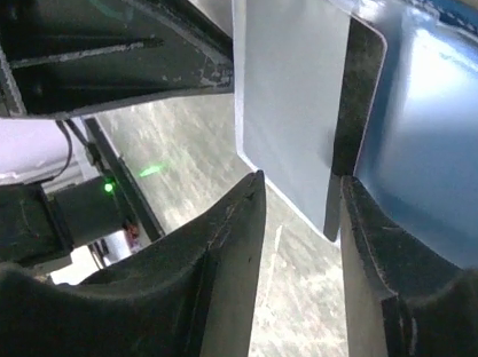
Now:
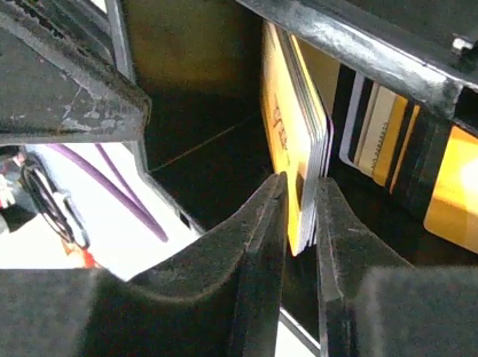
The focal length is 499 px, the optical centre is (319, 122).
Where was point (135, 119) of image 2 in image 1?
moved
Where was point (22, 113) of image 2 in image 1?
moved
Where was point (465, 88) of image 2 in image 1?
moved
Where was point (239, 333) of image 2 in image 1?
on the gripper
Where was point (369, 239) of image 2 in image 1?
on the gripper
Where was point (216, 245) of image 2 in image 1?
on the gripper
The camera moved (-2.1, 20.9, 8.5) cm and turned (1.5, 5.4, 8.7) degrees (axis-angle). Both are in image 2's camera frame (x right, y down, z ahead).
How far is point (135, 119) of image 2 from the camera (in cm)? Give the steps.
Same point in image 1: it moved, so can't triangulate
Estimated depth ≈ 11.6 cm
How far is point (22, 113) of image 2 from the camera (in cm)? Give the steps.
Same point in image 1: it moved, so can't triangulate
Estimated depth ≈ 10.5 cm
